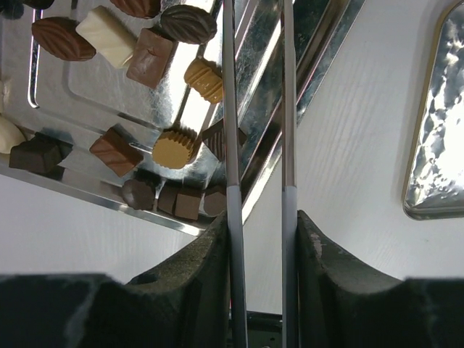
Question: In which lateral direction, left or right, does the steel tray at x=69, y=99 sit relative to the gripper?
Answer: left

Question: In which lateral direction, left or right, does the chocolate at x=187, y=23 sit relative to the gripper?
Answer: left

Question: fingertips to the chocolate at x=187, y=23, forward component along the tool axis only? In centimeters, please. Just the number.
Answer: 12.2

Question: Distance from the jaw tips to the steel tray at x=69, y=99 along the approach axis? In centimeters, please. Just the number.
Answer: 11.6

